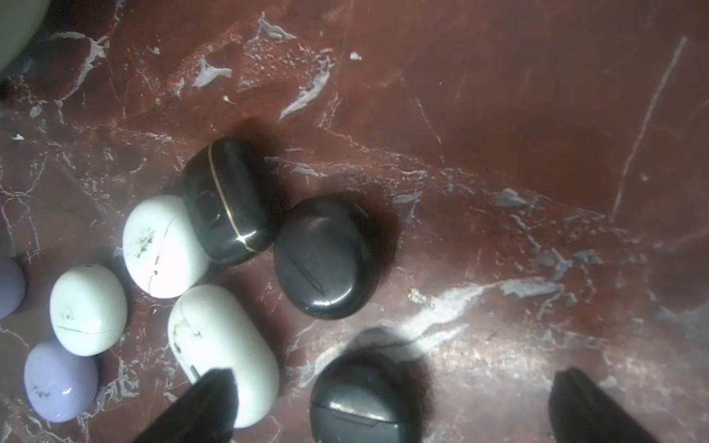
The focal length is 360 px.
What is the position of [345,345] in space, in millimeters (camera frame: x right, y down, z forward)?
(-3, 53, 178)

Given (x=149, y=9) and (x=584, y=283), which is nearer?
(x=584, y=283)

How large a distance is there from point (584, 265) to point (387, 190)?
8.0 cm

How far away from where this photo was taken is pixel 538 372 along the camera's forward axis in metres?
0.140

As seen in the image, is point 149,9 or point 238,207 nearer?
point 238,207

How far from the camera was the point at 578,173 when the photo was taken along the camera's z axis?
0.123 meters

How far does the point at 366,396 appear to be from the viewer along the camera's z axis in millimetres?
154

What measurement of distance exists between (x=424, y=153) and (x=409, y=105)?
0.065ft

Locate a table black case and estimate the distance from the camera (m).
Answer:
[366,415], 0.154 m

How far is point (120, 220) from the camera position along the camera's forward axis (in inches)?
9.42

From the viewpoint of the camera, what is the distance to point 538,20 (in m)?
0.121

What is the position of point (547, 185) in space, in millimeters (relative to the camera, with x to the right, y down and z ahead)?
(72, -12, 128)

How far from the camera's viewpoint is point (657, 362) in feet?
0.398

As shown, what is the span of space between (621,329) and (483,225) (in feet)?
0.188

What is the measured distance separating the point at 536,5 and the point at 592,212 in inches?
2.87

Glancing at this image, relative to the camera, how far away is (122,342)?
0.829 feet

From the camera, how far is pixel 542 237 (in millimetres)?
132

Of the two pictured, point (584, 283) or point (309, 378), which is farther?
point (309, 378)
